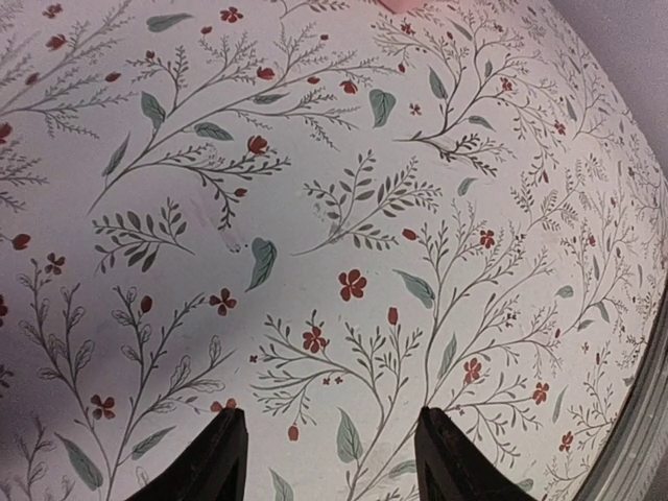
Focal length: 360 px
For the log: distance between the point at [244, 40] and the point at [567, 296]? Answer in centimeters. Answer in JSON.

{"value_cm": 30.7}

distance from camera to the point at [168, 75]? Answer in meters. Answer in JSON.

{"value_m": 0.184}

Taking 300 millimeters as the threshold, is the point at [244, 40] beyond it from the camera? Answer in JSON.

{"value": false}

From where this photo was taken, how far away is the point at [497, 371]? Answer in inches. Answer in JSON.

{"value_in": 8.1}

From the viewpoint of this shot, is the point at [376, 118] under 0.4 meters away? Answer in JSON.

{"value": true}

